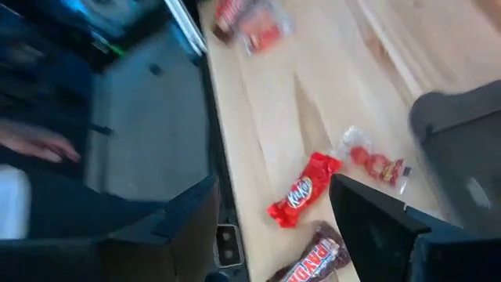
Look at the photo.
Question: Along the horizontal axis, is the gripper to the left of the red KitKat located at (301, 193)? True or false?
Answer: True

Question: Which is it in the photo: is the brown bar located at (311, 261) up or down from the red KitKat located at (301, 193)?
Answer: Down

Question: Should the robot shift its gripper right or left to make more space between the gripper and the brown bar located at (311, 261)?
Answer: Left

